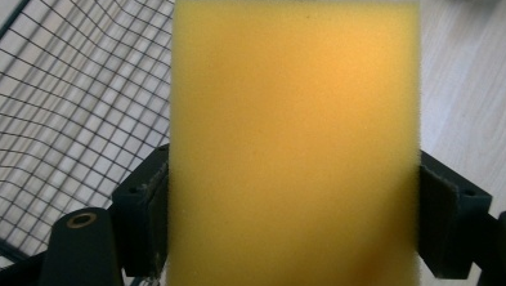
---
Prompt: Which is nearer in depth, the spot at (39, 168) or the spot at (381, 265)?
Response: spot at (381, 265)

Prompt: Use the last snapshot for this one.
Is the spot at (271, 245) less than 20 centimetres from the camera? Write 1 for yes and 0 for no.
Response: 1

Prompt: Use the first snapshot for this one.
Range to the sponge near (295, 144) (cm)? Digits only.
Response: 7.2

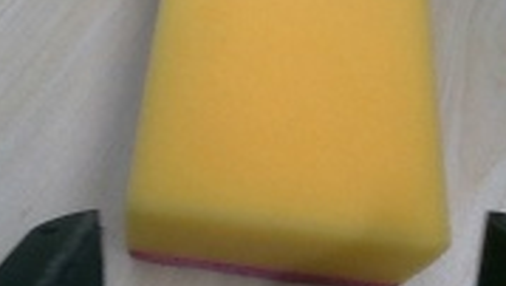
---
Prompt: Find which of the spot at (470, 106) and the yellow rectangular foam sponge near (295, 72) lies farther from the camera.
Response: spot at (470, 106)

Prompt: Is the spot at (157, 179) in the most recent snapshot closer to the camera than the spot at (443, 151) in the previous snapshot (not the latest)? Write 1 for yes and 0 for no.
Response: 1

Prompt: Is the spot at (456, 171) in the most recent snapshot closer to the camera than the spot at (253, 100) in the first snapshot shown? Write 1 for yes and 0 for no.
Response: 0

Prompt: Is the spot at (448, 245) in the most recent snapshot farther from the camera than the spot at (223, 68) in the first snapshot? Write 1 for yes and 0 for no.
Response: 1

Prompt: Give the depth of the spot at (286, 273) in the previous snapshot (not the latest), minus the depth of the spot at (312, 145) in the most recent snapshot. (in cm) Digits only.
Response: -6.4

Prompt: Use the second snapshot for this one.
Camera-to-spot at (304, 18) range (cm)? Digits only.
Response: 15.6

